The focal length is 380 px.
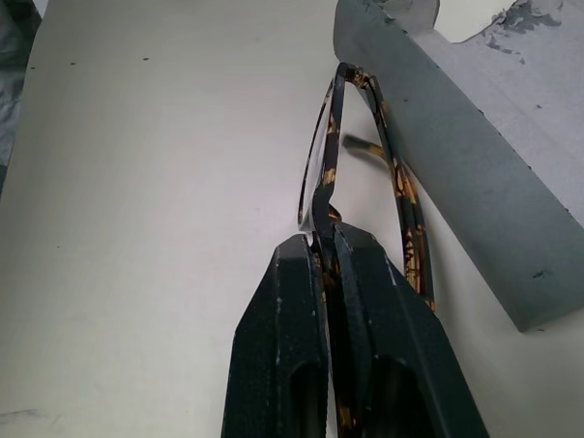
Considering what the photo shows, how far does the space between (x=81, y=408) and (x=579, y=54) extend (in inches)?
9.61

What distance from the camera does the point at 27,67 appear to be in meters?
0.21

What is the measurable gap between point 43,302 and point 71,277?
11 millimetres

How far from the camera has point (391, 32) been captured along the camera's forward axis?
142mm

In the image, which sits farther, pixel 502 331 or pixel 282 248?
pixel 502 331

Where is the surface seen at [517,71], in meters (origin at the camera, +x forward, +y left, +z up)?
(0.193, -0.113, 0.074)

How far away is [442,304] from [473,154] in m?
0.05

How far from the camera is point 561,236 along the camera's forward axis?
0.10 m

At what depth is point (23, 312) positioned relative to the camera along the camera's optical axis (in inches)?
5.00

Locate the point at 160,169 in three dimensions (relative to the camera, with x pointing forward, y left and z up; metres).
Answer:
(0.163, 0.056, 0.021)

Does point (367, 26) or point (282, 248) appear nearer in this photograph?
point (282, 248)

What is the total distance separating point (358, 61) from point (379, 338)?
5.32 inches

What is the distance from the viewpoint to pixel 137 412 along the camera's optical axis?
10.9cm

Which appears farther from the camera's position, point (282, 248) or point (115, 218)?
point (115, 218)

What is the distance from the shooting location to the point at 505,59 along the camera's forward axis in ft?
0.65

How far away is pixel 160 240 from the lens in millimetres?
142

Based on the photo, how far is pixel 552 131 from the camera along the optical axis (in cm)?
17.0

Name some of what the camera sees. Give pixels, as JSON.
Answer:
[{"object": "glasses", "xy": [394, 175]}]
